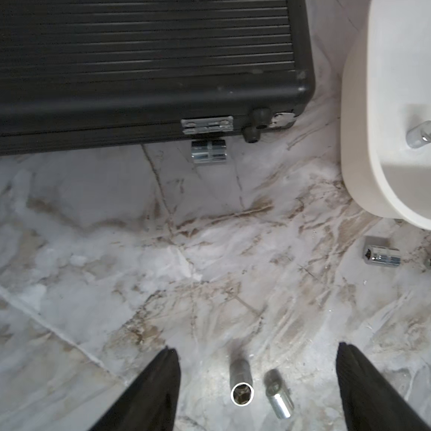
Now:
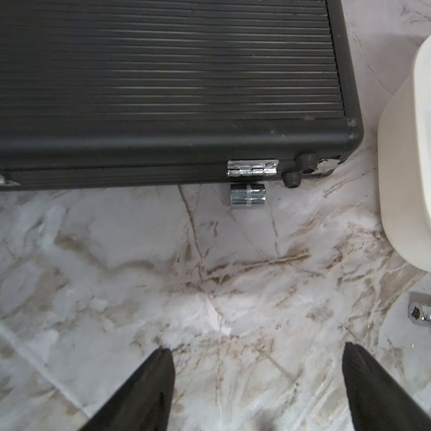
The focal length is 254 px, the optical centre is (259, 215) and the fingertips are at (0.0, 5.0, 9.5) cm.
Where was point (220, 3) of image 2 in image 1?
out of view
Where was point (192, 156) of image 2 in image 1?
[143, 116]
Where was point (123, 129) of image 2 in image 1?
[67, 92]
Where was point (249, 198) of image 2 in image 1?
[210, 154]
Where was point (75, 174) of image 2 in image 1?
[30, 139]
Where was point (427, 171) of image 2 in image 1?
[374, 123]
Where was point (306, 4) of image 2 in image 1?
out of view
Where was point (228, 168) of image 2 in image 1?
[184, 127]
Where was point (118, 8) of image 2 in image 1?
out of view
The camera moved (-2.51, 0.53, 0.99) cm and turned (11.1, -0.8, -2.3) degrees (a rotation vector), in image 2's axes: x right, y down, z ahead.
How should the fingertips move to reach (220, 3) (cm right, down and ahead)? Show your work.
Same point in image 1: out of view, so can't triangulate
Depth ~ 15.7 cm
Right of the camera ~ -2.4 cm
Down from the camera ~ -12.3 cm
From the fingertips = (right, down, depth) - fingertips = (-2.4, -12.3, 15.7) - (0.0, 5.0, 9.5) = (-2.4, -17.3, 6.2) cm
If I closed now, would that point be between the fingertips? no
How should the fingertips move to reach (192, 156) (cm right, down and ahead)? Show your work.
Same point in image 1: (143, 116)
Lens distortion: small
Corrected for the turn = (143, 116) rotated by (-11.1, 0.8, 2.3) degrees = (156, 166)
Parallax in x = 156 - 192 = -36 px
Pixels from centre = 156 - 259 = -103 px
Depth = (focal length * move right - pixels from centre * move ahead) / parallax = (254 * (-2.51) - (-103) * 0.99) / (-36) = (-637.54 - (-101.97)) / (-36) = -535.57 / (-36) = 14.9 cm
Right of the camera ~ -3.9 cm
Down from the camera ~ -3.3 cm
From the fingertips = (right, down, depth) - fingertips = (-3.9, -3.3, 14.9) - (0.0, 5.0, 9.5) = (-3.9, -8.3, 5.4) cm
If I closed now, would that point be between the fingertips? no
